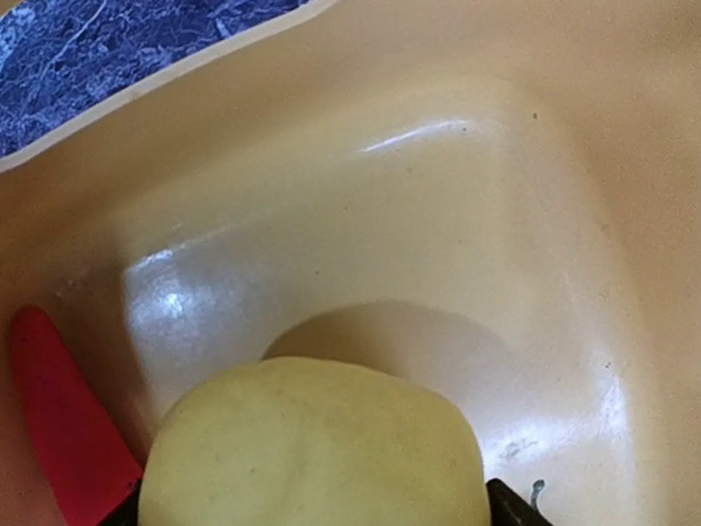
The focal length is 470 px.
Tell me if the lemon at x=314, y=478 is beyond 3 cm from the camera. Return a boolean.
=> True
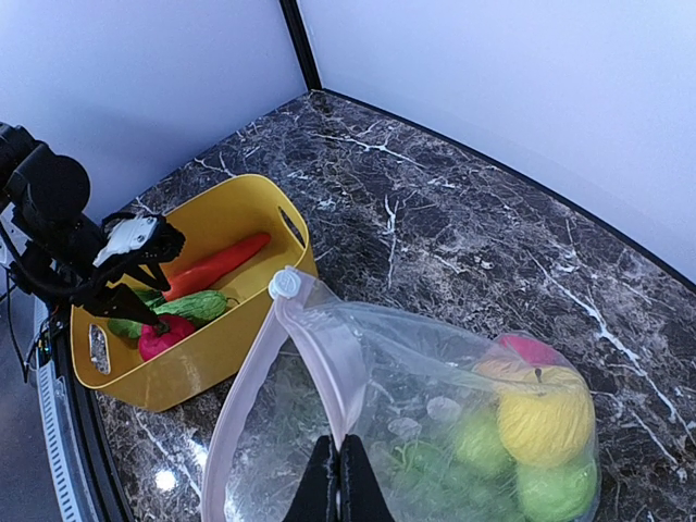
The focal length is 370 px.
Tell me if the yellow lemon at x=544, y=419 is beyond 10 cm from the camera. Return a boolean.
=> True
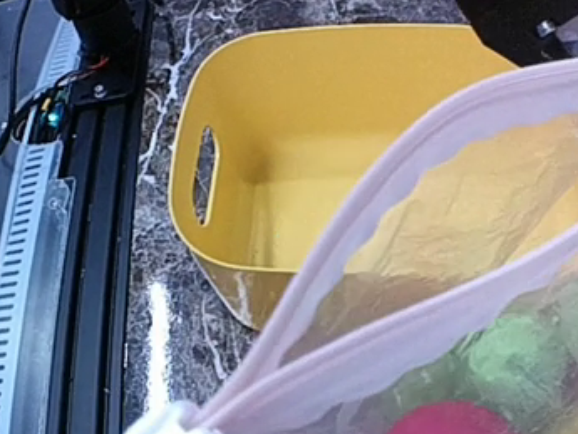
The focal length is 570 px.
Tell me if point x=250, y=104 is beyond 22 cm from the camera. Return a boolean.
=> True
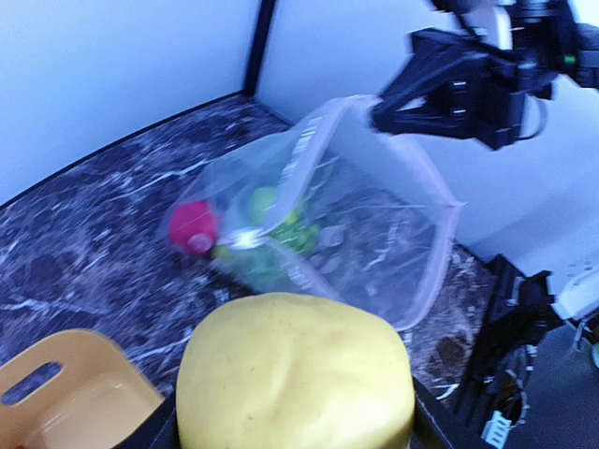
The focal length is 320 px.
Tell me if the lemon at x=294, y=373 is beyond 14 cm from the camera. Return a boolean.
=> False
